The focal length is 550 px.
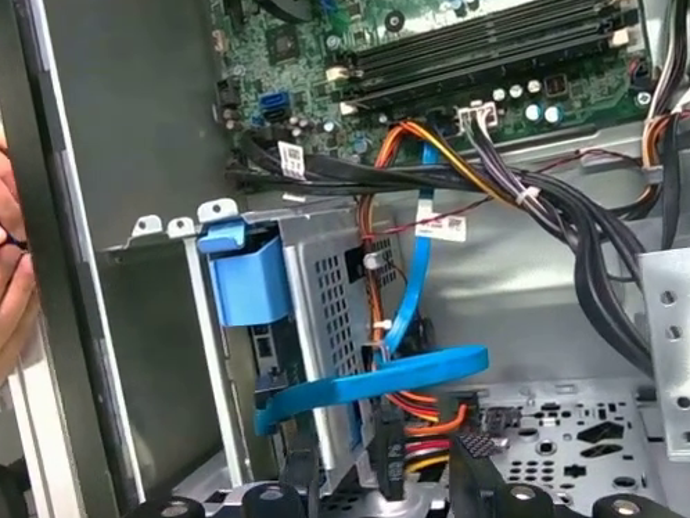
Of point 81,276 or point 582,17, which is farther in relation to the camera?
point 582,17

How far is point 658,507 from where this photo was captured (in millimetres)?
108

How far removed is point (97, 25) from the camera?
0.249 meters

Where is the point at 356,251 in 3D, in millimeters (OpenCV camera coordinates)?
(6, -4, 269)

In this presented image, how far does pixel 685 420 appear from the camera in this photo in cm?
15.3

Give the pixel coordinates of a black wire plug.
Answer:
(391, 442)

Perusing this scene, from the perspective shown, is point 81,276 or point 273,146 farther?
point 273,146

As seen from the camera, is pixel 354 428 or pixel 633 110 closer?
pixel 354 428

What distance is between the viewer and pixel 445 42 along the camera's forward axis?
293mm

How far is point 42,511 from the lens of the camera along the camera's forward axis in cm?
50.7

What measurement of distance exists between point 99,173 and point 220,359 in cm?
9.5

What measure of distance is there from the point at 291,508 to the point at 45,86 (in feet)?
0.629

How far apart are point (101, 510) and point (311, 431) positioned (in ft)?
0.304

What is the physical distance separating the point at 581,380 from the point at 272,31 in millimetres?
279

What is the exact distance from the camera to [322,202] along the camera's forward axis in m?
0.277

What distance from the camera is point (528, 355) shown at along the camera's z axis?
324mm

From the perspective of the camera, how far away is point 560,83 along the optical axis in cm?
27.6

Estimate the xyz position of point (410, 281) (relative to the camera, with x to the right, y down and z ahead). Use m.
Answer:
(0.033, 0.011, 0.274)
